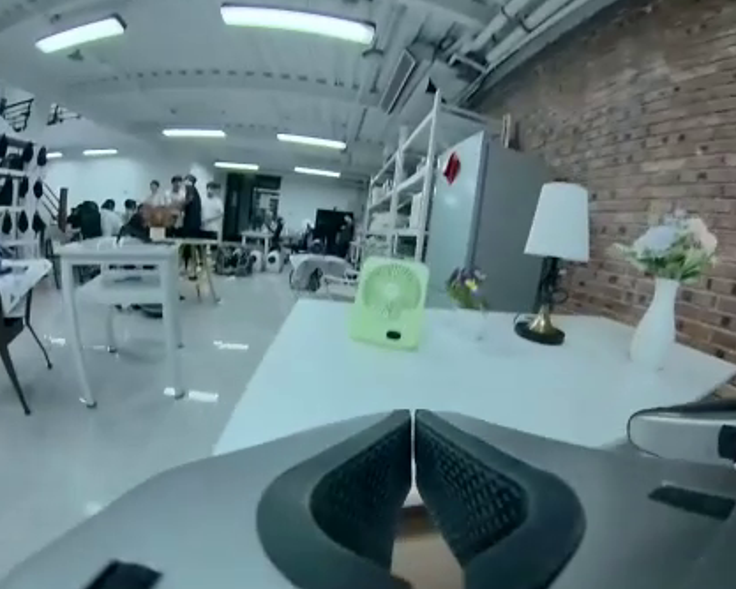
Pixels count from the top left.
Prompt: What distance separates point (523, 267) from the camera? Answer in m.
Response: I'd estimate 1.274 m.

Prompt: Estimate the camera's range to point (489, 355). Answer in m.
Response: I'd say 0.486 m.

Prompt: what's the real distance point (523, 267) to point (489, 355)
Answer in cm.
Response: roughly 102.1 cm

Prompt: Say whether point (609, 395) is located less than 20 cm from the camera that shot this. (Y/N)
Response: N

